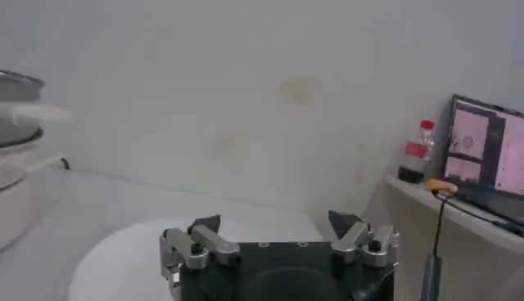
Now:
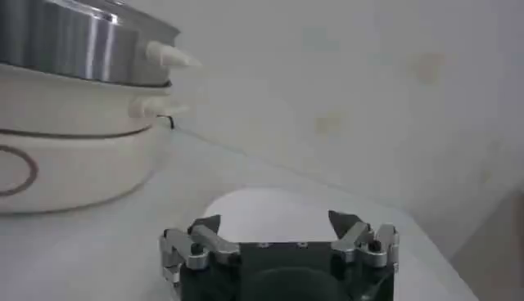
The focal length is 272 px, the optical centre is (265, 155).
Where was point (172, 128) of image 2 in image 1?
[66, 167]
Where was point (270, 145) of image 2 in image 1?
[171, 172]
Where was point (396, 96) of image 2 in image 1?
[276, 116]
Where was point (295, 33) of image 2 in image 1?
[180, 68]
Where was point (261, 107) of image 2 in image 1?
[157, 137]
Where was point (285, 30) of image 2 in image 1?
[169, 65]
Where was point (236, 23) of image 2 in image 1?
[119, 60]
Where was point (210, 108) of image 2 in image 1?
[104, 143]
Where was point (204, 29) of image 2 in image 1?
[87, 67]
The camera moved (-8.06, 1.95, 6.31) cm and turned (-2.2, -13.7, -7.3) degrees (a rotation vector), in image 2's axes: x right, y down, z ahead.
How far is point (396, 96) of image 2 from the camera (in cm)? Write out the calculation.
Same point in image 1: (276, 116)
Lens distortion: small
With the camera's turn undone = (276, 116) rotated by (2.2, 13.7, 7.3) degrees = (349, 109)
Shift in x = 349 - 396 = -47 px
Pixels from centre = 349 - 265 = 84 px
Depth = (focal length × move right - pixels from centre × move ahead) / shift = (272 × (-8.06) - 84 × 6.31) / (-47) = (-2192.32 - 530.04) / (-47) = -2722.36 / (-47) = 57.9 cm
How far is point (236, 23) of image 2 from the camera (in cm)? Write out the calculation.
Same point in image 1: (119, 60)
Lens distortion: small
With the camera's turn undone = (119, 60) rotated by (2.2, 13.7, 7.3) degrees = (205, 44)
Shift in x = 205 - 236 = -31 px
Pixels from centre = 205 - 265 = -60 px
Depth = (focal length × move right - pixels from centre × move ahead) / shift = (272 × (-8.06) - (-60) × 6.31) / (-31) = (-2192.32 - (-378.6)) / (-31) = -1813.72 / (-31) = 58.5 cm
